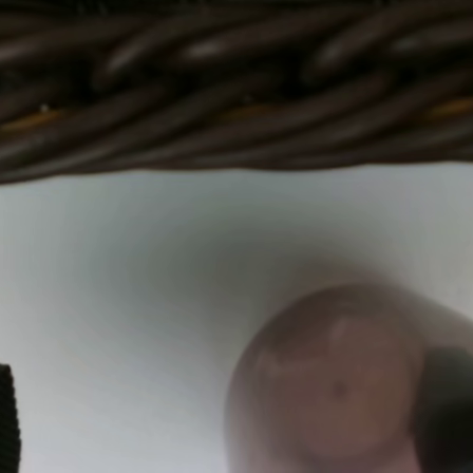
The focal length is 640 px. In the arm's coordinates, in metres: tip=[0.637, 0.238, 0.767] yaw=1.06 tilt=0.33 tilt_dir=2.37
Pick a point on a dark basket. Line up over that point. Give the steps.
Dark basket: at (7, 74)
Spot straight below the gripper: (200, 328)
Error right in the image ≈ -0.028 m
Error up in the image ≈ 0.050 m
Image right, in the arm's axes = (cos(yaw), sin(yaw)) = (cos(1.06), sin(1.06)) = (0.489, 0.872)
Image up, in the arm's axes = (-sin(yaw), cos(yaw)) = (-0.872, 0.489)
Move = error right * image right + error up * image up = -0.028 * (0.489, 0.872) + 0.050 * (-0.872, 0.489) = (-0.057, 0.000) m
Target = tip + move = (0.637, 0.238) + (-0.057, 0.000) = (0.580, 0.238) m
Distance to move = sqrt((-0.057)^2 + 0.000^2) = 0.057 m
Already lined up (within 0.02 m)? 0.057 >= 0.02, so no
